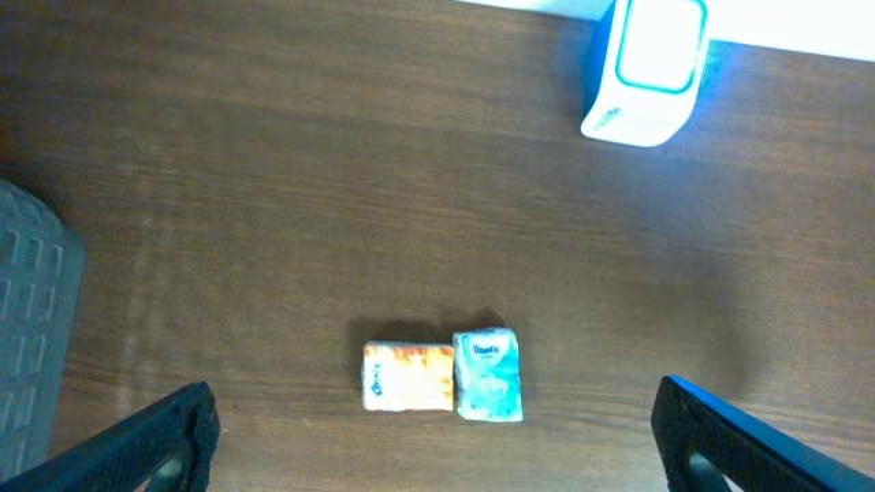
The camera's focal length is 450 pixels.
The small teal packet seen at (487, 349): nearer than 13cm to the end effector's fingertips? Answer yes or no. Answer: no
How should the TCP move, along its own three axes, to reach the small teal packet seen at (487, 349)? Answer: 4.0cm right / 16.7cm down / 22.4cm forward
